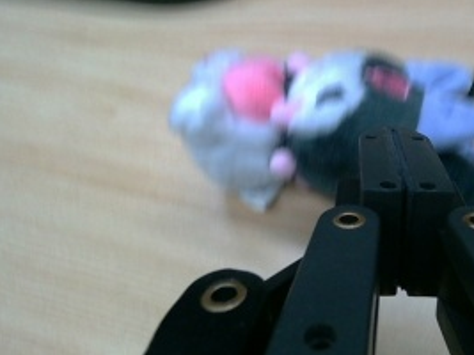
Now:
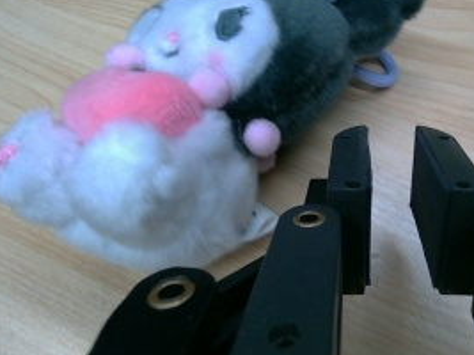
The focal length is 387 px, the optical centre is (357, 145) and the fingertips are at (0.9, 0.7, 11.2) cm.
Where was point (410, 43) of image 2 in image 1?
[361, 32]
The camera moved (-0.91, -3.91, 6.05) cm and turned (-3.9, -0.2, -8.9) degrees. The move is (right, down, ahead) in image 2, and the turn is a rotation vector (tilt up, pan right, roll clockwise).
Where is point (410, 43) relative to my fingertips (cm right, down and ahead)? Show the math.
Same point in image 1: (361, 32)
Lens distortion: small
Without the rotation = (361, 32) rotated by (3.9, 0.2, 8.9) degrees = (382, 5)
Parallax in y = 5 − 43 = -38 px
Pixels from centre = 5 − 145 = -140 px
Depth = (focal length × move down − pixels from centre × move ahead) ÷ parallax = (387 × (-3.91) − (-140) × 6.05) ÷ (-38) = (-1513.17 − (-847)) ÷ (-38) = -666.17 ÷ (-38) = 17.5 cm
Right of the camera = (x − centre x) × depth ÷ focal length = (410 − 357) × 17.5 ÷ 387 = 2.4 cm
Down from the camera = (y − centre y) × depth ÷ focal length = (43 − 145) × 17.5 ÷ 387 = -4.6 cm
From the fingertips = (right, down, depth) − fingertips = (2.4, -4.6, 17.5) − (0.9, 0.7, 11.2) = (1.5, -5.3, 6.3) cm
Between the fingers? no
